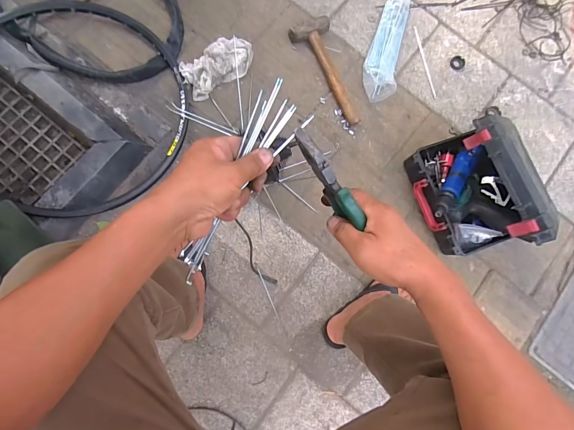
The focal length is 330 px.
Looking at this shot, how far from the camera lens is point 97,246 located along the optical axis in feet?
0.90

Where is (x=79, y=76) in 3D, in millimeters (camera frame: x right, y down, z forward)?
(-547, -364, 829)

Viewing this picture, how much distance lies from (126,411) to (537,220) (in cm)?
74.6

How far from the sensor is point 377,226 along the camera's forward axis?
388mm

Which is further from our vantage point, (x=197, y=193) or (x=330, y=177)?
(x=330, y=177)

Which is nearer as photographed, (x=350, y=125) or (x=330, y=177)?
(x=330, y=177)

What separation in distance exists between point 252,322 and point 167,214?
0.58m

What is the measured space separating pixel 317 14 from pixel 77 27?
64.8 cm

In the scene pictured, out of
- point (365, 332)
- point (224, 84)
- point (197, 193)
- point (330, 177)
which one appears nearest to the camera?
point (197, 193)

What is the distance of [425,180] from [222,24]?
0.68 m

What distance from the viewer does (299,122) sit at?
0.92 meters

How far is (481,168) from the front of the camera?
0.89 metres

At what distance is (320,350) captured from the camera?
827 millimetres

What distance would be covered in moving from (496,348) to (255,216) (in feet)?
1.94

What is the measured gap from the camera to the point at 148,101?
83.8 cm

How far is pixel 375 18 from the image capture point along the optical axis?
38.04 inches

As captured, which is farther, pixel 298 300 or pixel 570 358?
pixel 570 358

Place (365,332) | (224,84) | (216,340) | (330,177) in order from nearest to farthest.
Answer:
(330,177) < (365,332) < (216,340) < (224,84)

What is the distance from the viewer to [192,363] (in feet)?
2.51

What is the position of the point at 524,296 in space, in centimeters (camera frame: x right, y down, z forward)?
(60.8, 21.2, 93.1)

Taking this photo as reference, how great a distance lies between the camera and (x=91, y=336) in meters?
0.28

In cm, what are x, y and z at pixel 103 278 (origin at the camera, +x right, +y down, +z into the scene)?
(-15.7, 5.4, 27.1)

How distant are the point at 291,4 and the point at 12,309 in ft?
3.24
